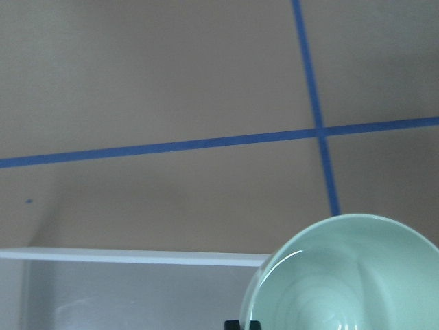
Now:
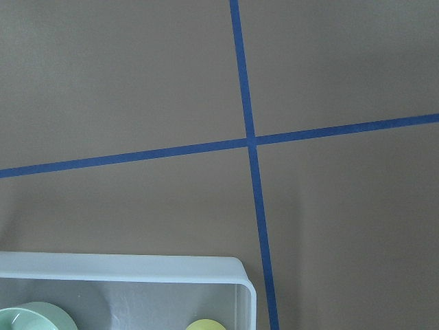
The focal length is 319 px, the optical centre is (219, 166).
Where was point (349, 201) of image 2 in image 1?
[424, 197]
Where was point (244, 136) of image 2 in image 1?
[312, 127]
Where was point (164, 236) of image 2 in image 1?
[226, 232]
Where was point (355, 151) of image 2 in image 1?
[427, 145]
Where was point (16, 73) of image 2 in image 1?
[69, 53]
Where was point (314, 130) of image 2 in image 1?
[385, 122]
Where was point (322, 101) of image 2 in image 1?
[391, 94]
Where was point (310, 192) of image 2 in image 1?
[383, 187]
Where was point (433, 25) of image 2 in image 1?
out of view
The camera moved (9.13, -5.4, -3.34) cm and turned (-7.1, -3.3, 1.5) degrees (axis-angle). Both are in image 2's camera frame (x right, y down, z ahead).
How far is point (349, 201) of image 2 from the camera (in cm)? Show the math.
Same point in image 1: (424, 197)
Lens distortion: small
Without the rotation = (424, 197) rotated by (7.1, 3.3, -1.5) degrees = (450, 152)
Parallax in x = 450 - 349 = 101 px
Pixels from centre = 450 - 219 = 231 px
Depth = (focal length * move right - pixels from centre * move ahead) / parallax = (319 * 9.13 - 231 * (-3.34)) / 101 = (2912.47 - (-771.54)) / 101 = 3684.01 / 101 = 36.5 cm
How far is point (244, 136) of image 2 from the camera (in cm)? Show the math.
Same point in image 1: (312, 127)
Lens distortion: small
Without the rotation = (312, 127) rotated by (7.1, 3.3, -1.5) degrees = (333, 82)
Parallax in x = 333 - 244 = 89 px
Pixels from centre = 333 - 219 = 114 px
Depth = (focal length * move right - pixels from centre * move ahead) / parallax = (319 * 9.13 - 114 * (-3.34)) / 89 = (2912.47 - (-380.76)) / 89 = 3293.23 / 89 = 37.0 cm
